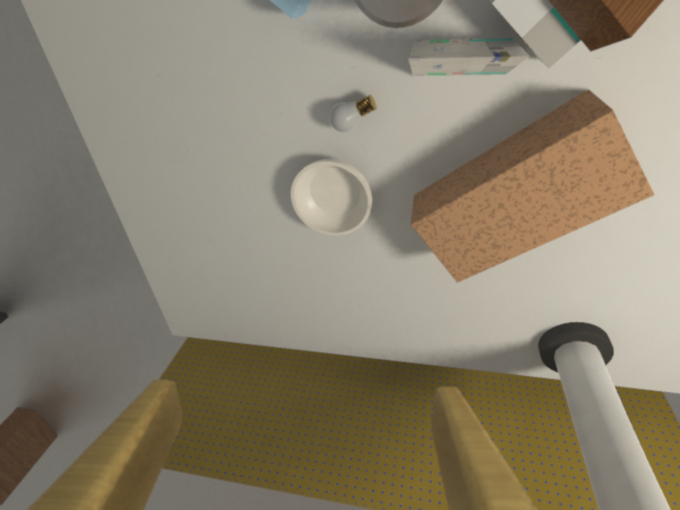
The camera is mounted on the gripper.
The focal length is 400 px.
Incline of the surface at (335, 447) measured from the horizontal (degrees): 90
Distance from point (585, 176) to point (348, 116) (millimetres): 230
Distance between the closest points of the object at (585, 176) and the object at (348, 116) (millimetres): 109
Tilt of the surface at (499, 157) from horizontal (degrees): 90
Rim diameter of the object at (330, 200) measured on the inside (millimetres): 91
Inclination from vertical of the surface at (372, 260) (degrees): 90
